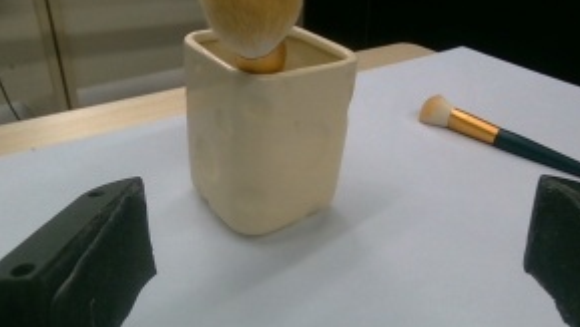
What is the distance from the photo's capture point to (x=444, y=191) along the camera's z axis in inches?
13.12

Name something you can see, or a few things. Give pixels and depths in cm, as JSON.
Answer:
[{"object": "holder", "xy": [269, 133], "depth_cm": 22.7}]

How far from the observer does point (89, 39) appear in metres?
1.377

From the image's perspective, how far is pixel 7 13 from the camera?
1.189 m

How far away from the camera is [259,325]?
0.718 feet

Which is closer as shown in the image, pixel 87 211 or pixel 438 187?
pixel 87 211

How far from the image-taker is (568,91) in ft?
1.792

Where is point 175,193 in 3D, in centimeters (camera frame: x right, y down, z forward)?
(-8.0, 2.1, 30.5)

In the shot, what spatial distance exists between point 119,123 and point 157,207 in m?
0.163

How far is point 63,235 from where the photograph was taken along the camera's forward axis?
0.226 feet

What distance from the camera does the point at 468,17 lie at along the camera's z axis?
1.184 metres

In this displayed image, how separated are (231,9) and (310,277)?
0.503 feet

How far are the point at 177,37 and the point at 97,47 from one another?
290mm

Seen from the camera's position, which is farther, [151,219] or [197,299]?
[151,219]

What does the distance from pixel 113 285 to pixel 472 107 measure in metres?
0.470

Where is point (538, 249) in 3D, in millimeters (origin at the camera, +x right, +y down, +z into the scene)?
(51, 18, 89)

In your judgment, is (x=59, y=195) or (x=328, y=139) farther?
(x=59, y=195)

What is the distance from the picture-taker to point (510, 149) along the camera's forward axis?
1.286 feet
